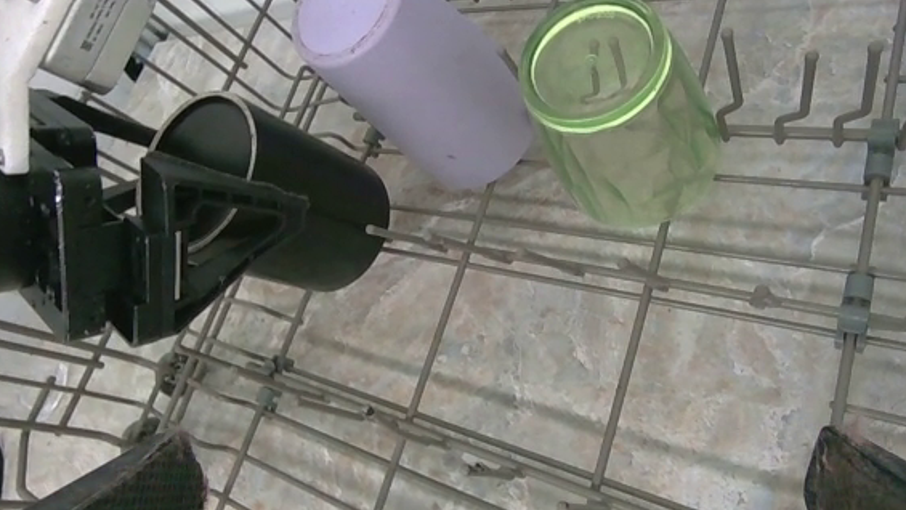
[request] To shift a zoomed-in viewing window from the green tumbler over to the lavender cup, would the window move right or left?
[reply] Left
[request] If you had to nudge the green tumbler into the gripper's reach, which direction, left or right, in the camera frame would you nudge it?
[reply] Left
